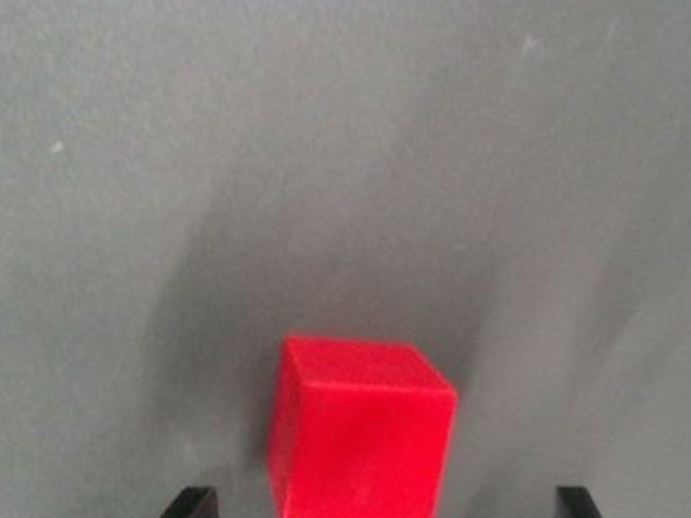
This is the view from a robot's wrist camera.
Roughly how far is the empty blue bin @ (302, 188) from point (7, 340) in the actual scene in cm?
I can't see the empty blue bin here.
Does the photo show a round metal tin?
no
